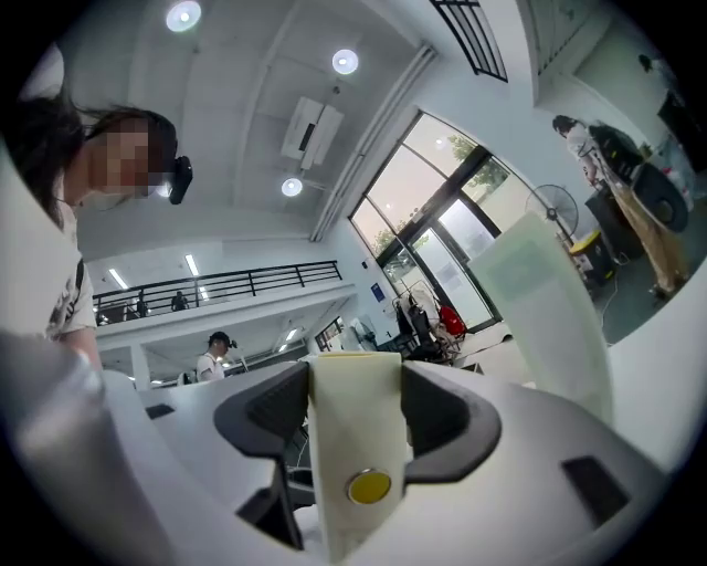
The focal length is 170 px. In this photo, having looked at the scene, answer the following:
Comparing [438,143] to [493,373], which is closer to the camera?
[493,373]

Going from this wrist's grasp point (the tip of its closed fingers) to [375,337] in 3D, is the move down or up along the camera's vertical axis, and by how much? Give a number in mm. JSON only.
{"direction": "down", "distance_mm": 1211}

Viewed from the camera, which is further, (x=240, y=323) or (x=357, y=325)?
(x=357, y=325)

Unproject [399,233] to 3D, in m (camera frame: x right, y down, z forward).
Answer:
(1.102, -1.049, 3.767)

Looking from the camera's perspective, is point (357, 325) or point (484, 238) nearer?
point (484, 238)

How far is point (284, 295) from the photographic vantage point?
12.108 ft

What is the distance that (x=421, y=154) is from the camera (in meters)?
3.025

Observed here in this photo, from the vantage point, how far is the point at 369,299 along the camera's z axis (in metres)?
4.465

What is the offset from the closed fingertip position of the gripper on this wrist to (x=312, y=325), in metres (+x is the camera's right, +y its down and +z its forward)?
(-1.662, 1.897, 6.497)

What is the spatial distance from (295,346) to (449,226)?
24.483 ft

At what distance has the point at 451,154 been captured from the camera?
256.0 centimetres

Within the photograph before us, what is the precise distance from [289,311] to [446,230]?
12.590ft

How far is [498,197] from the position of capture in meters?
2.151

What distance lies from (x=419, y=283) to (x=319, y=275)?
9.260 feet

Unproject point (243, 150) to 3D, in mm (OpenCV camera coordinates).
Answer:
(-2720, -3183, 3095)

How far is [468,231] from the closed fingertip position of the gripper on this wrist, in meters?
3.484

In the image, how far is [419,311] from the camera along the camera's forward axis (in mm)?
2517

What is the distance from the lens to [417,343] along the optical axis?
3.334 metres

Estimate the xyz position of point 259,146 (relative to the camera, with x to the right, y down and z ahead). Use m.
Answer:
(-2.410, -3.400, 3.278)

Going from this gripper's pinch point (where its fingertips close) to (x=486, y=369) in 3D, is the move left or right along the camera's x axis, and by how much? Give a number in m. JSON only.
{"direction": "right", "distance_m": 1.561}

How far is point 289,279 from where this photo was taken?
4339 mm

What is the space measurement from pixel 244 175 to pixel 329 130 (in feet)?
8.680

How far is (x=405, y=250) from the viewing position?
3.730 m

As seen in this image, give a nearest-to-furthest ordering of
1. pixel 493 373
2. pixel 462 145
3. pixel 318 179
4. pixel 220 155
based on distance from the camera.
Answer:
pixel 493 373 < pixel 462 145 < pixel 220 155 < pixel 318 179

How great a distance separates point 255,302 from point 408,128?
5.343 meters

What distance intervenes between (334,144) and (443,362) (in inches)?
223.33

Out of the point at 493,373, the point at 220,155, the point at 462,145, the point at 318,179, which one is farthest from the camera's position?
the point at 318,179
